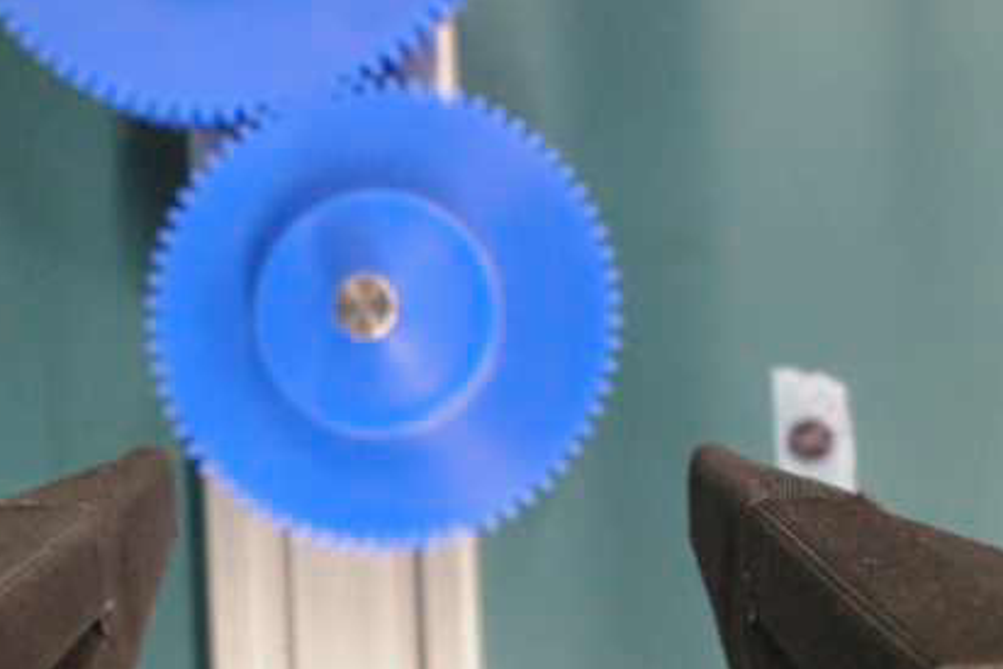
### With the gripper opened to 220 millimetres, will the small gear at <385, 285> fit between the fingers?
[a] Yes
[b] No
a

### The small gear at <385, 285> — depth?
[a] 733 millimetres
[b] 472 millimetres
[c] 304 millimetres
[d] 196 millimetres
c

